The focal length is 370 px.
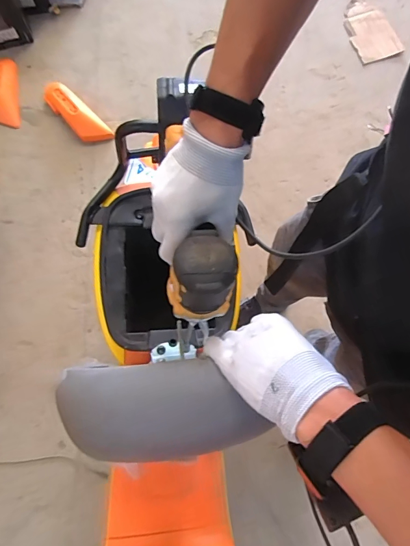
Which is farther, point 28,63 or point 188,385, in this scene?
point 28,63

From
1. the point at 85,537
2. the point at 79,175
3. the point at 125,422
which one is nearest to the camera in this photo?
the point at 125,422

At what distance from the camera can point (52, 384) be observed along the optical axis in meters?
1.26

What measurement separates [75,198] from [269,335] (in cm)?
126.8

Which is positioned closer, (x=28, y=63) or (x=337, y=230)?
(x=337, y=230)

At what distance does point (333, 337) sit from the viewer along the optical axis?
37.25 inches

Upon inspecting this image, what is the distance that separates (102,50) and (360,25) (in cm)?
116.5

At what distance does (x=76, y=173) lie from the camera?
1457 mm

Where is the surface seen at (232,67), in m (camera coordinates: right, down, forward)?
(0.024, -0.169, 0.295)

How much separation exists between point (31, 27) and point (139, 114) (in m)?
0.61

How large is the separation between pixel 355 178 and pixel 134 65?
61.09 inches

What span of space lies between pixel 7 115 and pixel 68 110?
26.6 cm

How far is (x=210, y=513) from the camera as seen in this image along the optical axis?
0.95 metres

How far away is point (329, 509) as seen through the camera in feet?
0.94

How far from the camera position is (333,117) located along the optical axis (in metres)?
1.49

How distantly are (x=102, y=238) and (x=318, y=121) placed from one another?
116.4 centimetres

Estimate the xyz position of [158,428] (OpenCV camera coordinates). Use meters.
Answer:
(-0.038, 0.132, 0.330)

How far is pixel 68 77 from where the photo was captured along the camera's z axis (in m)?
1.57

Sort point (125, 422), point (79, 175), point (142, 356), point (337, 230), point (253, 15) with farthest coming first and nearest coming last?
1. point (79, 175)
2. point (142, 356)
3. point (337, 230)
4. point (125, 422)
5. point (253, 15)

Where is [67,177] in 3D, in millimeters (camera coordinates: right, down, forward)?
(-525, -373, 1452)

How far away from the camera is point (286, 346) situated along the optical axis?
12.86 inches

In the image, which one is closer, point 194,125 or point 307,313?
point 194,125

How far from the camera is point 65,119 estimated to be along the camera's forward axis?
1.52 metres
